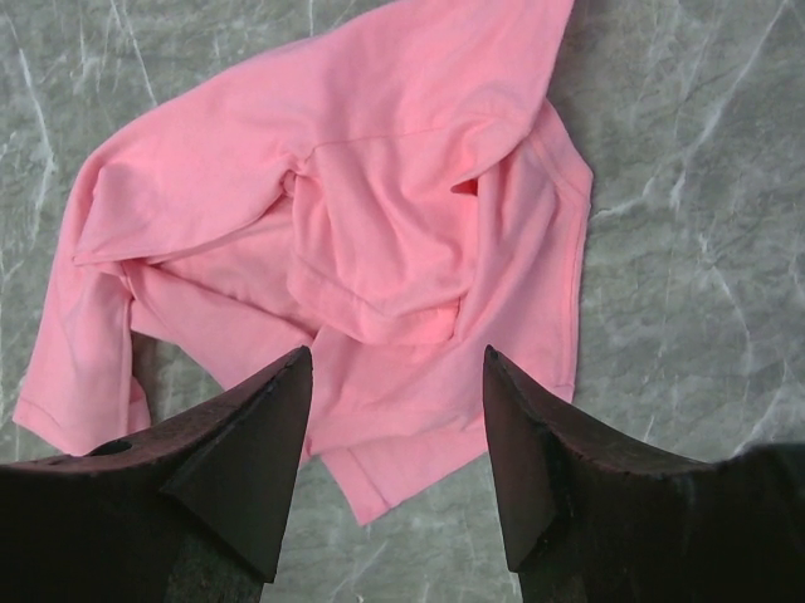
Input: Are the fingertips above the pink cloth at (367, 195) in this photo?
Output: no
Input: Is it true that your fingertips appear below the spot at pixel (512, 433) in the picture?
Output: no
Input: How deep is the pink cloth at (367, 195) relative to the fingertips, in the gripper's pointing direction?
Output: 0.181 m
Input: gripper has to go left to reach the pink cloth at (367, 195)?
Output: yes
